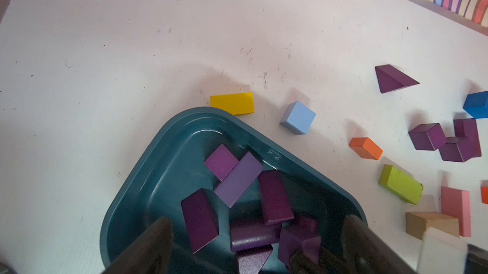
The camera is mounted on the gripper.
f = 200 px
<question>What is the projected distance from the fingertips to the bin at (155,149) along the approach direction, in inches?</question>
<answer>3.5 in</answer>
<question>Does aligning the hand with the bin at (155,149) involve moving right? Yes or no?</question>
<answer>no</answer>
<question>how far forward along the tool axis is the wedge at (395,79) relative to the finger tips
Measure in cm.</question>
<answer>21.9 cm</answer>
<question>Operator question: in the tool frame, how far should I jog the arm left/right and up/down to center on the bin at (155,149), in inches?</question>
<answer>left: 3.7 in, then down: 0.9 in</answer>
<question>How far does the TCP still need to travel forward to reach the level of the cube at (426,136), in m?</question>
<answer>0.189 m</answer>
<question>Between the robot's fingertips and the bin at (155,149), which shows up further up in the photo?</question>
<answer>the bin at (155,149)</answer>
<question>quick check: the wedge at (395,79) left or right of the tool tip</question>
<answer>right</answer>
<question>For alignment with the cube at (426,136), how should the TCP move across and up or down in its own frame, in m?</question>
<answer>right: 0.250 m, then down: 0.073 m</answer>
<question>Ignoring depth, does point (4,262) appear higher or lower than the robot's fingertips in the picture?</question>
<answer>lower</answer>
